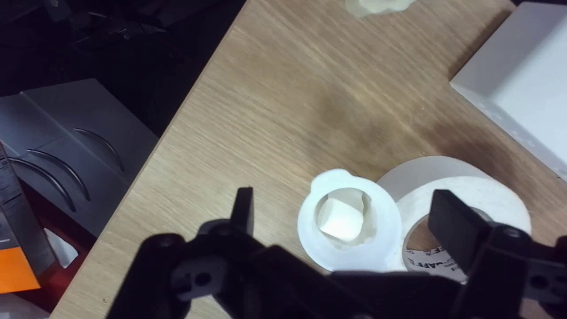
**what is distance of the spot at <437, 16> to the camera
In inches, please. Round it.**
10

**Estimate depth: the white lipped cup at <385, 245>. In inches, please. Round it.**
10

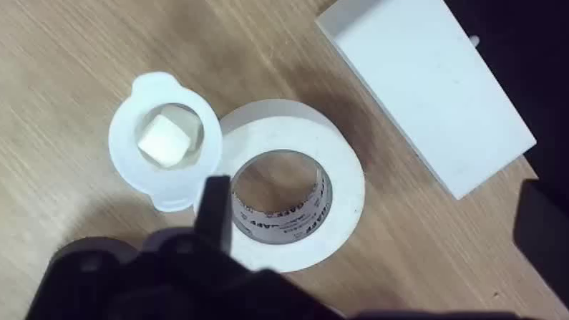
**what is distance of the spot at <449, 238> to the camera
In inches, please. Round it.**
20

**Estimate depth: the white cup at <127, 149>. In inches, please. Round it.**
14

